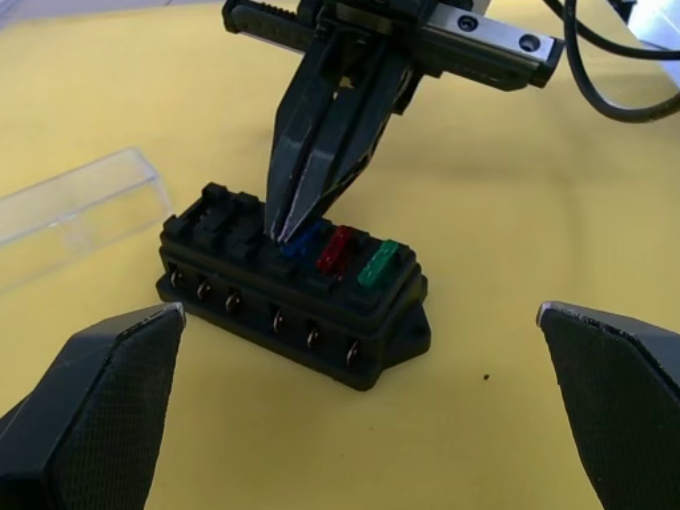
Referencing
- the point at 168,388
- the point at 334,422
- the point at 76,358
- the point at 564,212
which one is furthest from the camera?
the point at 564,212

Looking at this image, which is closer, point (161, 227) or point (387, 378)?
point (387, 378)

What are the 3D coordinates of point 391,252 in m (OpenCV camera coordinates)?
(0.016, -0.001, 0.161)

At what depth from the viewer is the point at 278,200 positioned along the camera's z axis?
15.9 centimetres

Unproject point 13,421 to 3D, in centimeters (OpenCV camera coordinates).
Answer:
(-3.9, 2.0, 5.9)

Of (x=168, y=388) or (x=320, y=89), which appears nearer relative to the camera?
(x=168, y=388)

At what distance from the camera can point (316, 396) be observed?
160 mm

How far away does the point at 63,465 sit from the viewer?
0.056m

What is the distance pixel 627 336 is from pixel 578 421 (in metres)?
0.021

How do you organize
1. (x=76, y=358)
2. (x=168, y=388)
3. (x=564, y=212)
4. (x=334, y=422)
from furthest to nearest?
1. (x=564, y=212)
2. (x=334, y=422)
3. (x=168, y=388)
4. (x=76, y=358)

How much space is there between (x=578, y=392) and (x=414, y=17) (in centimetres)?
12.0

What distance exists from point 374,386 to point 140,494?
0.312 ft

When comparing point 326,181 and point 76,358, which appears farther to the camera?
point 326,181

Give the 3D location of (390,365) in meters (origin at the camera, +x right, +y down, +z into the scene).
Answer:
(0.016, 0.035, 0.165)

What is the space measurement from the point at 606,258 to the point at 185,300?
0.153 meters

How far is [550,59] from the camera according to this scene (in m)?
0.163

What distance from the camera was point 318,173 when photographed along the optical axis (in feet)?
0.515

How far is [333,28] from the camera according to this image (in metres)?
0.173

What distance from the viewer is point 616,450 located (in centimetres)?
7.9

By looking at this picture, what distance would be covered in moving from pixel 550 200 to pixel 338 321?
119mm

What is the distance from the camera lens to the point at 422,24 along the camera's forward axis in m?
0.166

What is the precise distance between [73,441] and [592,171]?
0.234 m

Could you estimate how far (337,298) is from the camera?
0.154m
